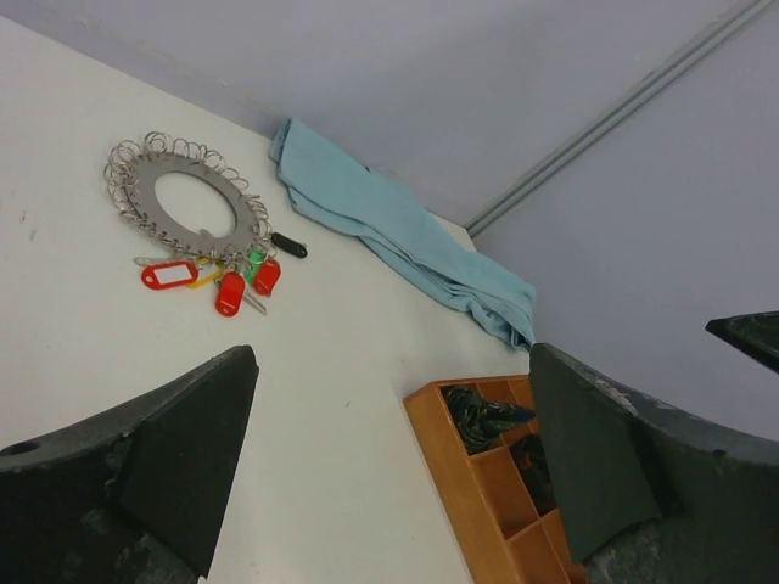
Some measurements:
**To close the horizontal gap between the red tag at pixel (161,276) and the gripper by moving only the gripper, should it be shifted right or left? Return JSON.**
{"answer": "left"}

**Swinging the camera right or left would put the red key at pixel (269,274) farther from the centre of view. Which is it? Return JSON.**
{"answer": "right"}

